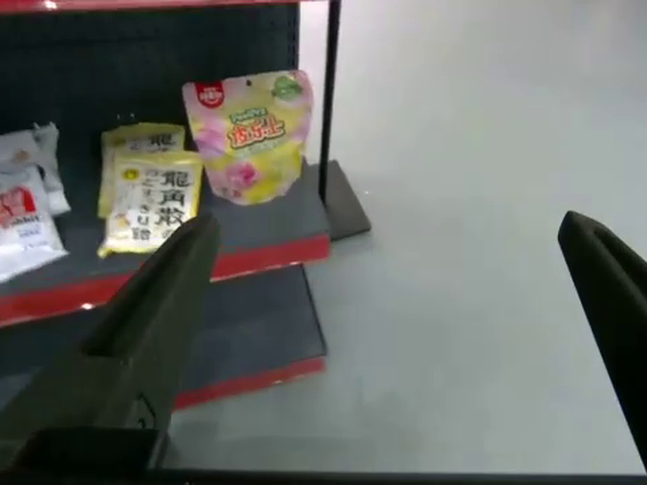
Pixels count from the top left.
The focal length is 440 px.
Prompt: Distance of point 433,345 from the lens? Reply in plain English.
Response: Point 433,345 sits 1166 millimetres from the camera.

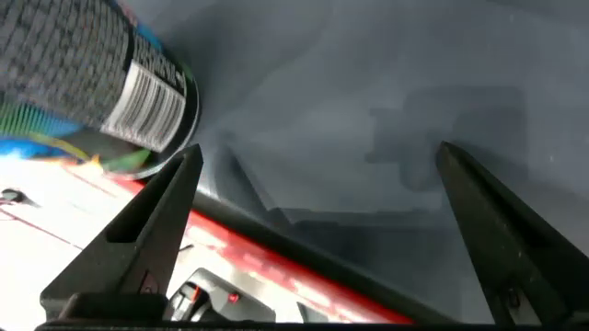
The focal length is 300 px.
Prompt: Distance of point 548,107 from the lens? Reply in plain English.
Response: Point 548,107 sits 125 millimetres from the camera.

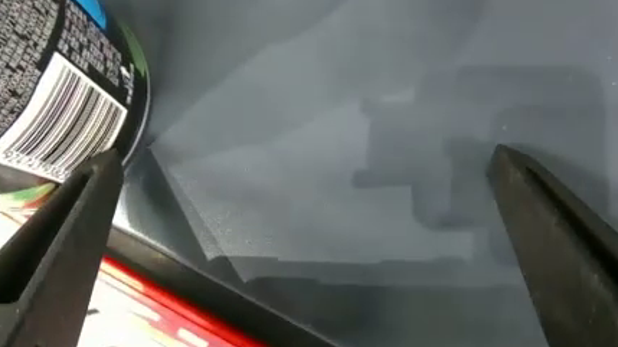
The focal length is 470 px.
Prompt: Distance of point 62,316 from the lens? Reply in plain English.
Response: Point 62,316 sits 87 millimetres from the camera.

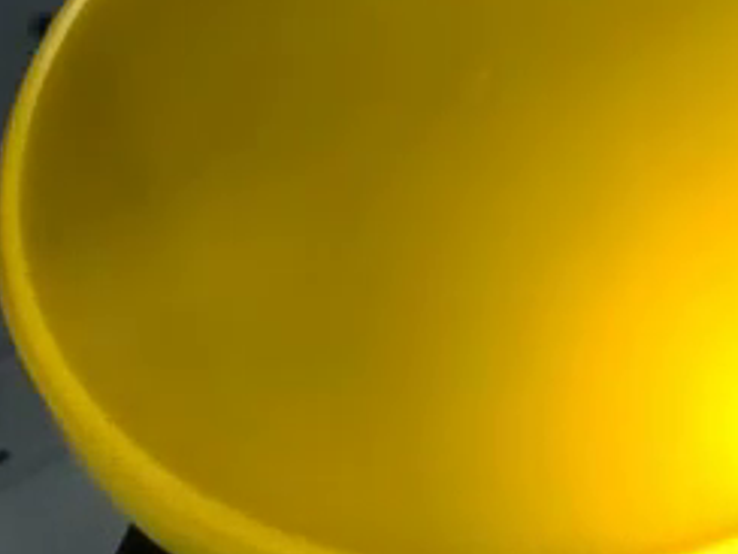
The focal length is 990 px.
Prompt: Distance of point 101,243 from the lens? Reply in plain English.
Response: Point 101,243 sits 66 millimetres from the camera.

